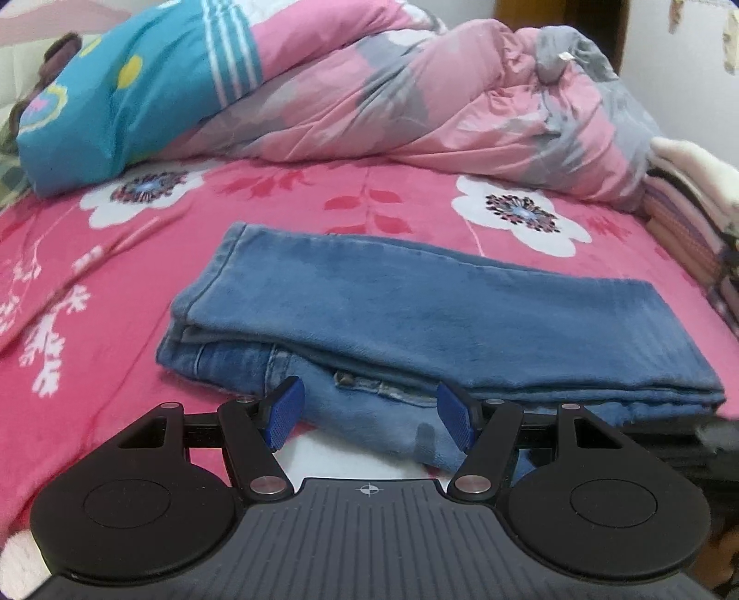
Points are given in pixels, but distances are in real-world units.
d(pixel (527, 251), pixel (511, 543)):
16 in
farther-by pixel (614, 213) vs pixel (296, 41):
7 in
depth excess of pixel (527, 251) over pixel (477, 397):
8 in
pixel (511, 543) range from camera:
2 in
